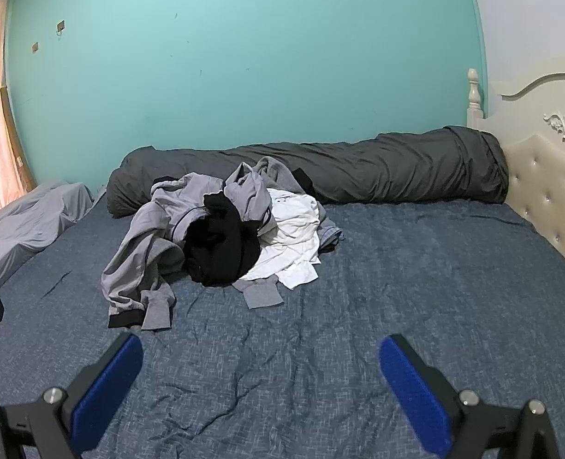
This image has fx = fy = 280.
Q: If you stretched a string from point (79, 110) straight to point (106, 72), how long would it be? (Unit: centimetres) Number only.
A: 30.0
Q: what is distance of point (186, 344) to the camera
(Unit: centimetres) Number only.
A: 51.7
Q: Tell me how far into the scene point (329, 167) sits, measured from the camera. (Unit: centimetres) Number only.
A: 106.3
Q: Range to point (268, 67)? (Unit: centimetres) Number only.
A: 115.5
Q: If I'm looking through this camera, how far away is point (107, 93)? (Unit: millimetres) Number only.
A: 1221
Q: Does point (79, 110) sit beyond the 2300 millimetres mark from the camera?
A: No
